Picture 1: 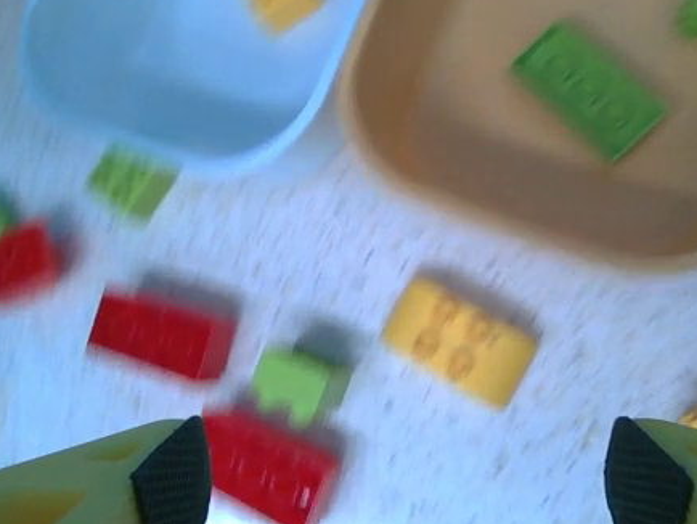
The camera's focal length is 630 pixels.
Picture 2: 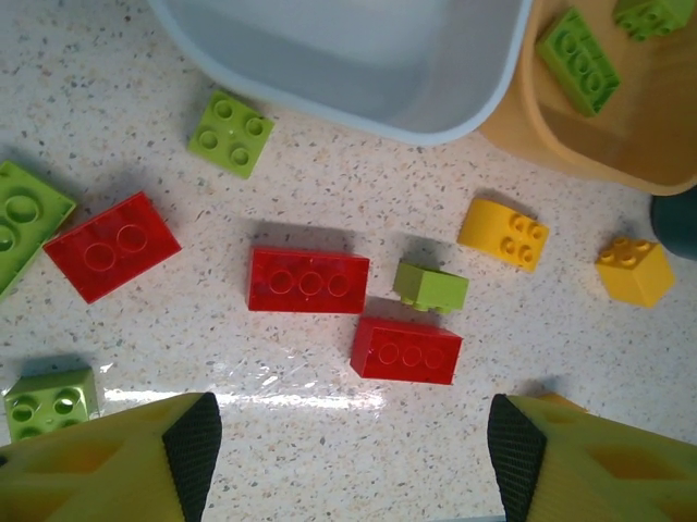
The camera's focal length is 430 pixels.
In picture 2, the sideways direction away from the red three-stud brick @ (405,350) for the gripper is left.
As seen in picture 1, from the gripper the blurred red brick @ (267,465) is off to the left.
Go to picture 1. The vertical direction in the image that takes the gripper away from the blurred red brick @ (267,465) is up.
